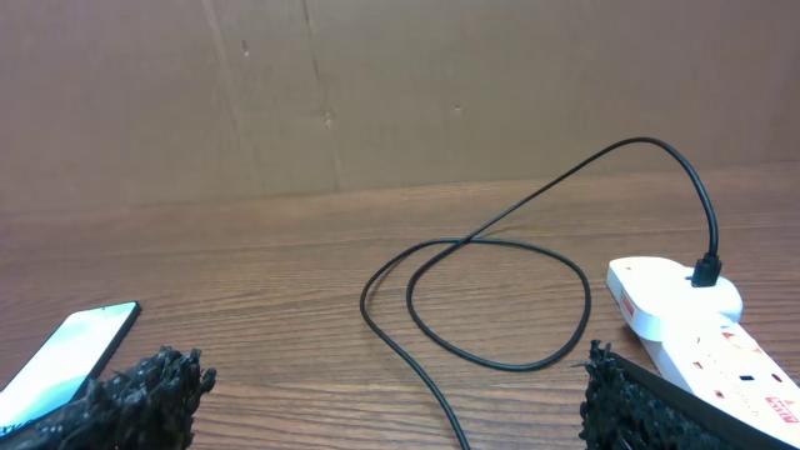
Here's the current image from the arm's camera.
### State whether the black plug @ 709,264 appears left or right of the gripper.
right

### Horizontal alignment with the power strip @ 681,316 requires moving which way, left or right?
right

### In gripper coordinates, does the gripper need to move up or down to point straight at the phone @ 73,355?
down

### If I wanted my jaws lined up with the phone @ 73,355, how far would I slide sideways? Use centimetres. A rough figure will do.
left 30

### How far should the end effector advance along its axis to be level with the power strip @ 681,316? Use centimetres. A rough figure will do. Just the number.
15

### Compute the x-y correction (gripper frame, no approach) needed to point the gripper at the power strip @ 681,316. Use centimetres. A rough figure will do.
right 19 / down 10

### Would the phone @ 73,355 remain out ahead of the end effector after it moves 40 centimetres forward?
no

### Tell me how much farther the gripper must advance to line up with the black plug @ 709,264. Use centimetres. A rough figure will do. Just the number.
17

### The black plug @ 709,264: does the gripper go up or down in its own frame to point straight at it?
down

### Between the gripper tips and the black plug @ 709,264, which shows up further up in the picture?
the black plug @ 709,264

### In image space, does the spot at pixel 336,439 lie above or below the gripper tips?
below

